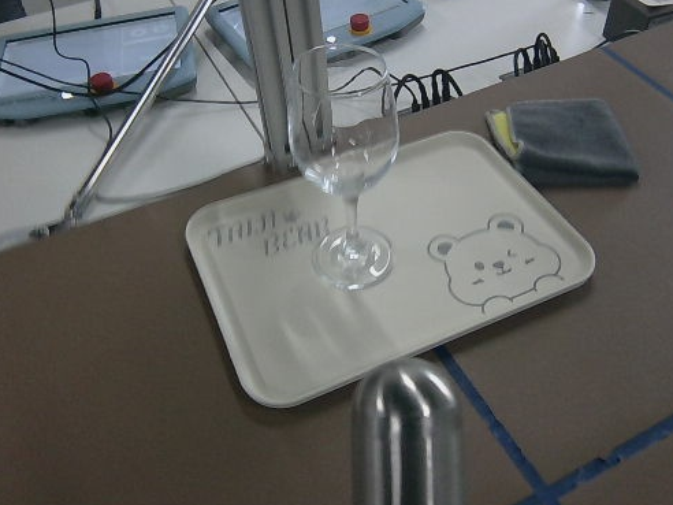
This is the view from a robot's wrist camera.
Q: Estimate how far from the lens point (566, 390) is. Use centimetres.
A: That's 43.6cm.
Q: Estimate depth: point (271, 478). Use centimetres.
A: It's roughly 39.2cm from the lens.
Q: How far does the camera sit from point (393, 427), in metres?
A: Roughly 0.137m.
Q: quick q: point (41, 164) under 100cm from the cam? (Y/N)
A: Y
